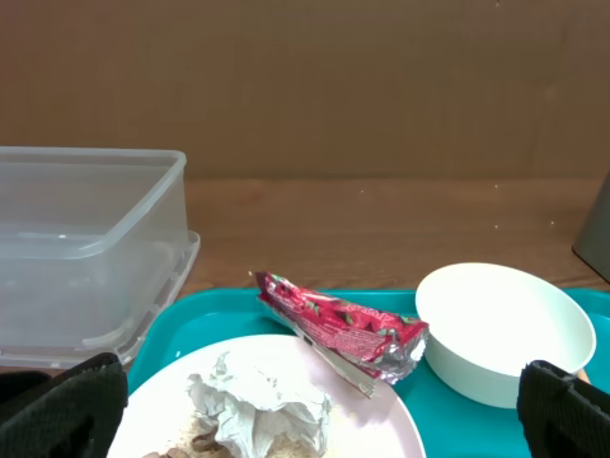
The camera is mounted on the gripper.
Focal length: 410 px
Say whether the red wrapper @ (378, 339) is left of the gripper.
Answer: no
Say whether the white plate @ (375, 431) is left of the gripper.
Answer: no
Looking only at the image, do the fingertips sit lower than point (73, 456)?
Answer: No.
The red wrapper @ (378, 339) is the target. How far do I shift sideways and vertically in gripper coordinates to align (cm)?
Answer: The in-plane displacement from the gripper axis to the red wrapper @ (378, 339) amounts to 3.4 cm right and 10.2 cm down.
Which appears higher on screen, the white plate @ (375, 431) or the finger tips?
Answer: The finger tips are higher in the image.
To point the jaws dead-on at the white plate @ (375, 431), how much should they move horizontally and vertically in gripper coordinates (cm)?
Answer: The gripper should go 3.2 cm right and 15.0 cm down.
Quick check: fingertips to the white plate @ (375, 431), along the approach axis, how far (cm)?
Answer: The white plate @ (375, 431) is 10.2 cm ahead.
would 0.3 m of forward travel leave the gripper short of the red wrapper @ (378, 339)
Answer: no
